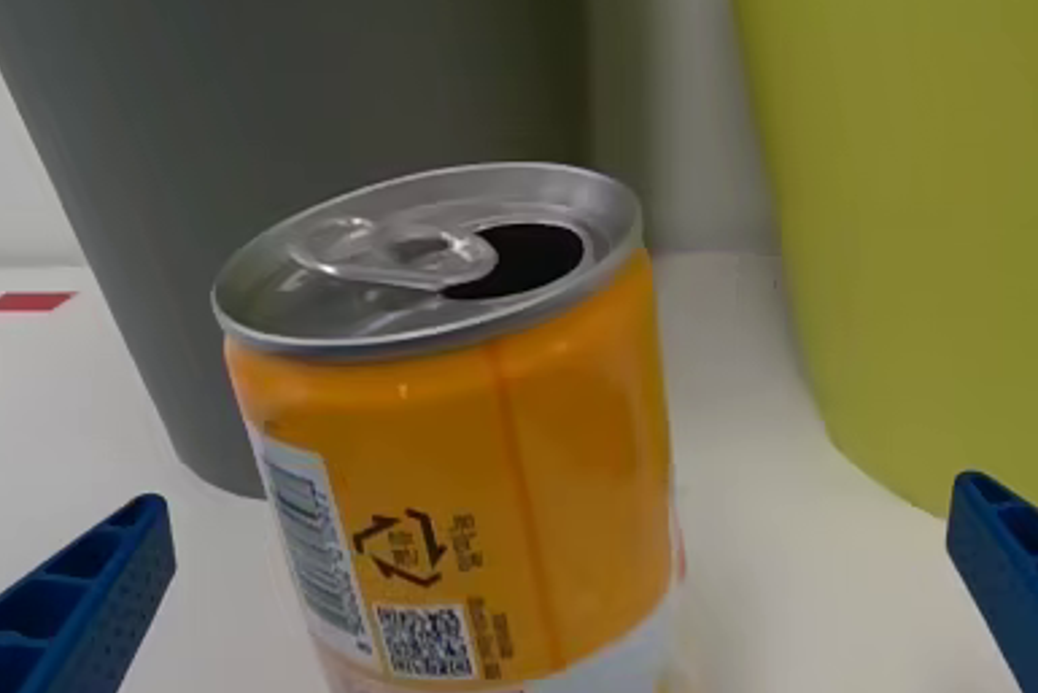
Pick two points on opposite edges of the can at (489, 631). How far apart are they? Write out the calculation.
Actual size: about 4.8 cm
Opposite edges: (321, 658), (691, 599)
Size in the image = sqrt((691 - 321)^2 + (658 - 599)^2) = 375 px
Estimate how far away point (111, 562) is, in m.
0.138
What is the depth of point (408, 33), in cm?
25.8
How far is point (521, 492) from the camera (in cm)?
11.3
